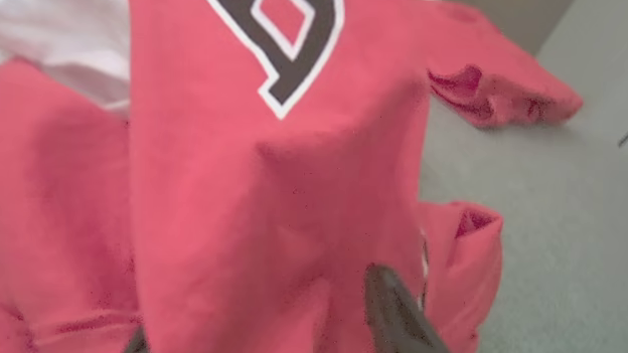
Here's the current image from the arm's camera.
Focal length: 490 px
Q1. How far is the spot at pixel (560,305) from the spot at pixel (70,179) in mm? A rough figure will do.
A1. 276 mm

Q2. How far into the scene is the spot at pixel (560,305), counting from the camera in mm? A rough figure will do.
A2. The spot at pixel (560,305) sits about 288 mm away.

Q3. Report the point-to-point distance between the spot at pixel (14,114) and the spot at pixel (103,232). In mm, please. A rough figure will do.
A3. About 35 mm.

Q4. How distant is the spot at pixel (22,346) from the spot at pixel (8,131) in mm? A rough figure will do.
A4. I get 53 mm.

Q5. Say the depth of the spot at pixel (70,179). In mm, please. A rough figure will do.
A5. 116 mm, roughly.

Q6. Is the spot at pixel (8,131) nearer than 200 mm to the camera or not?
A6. yes

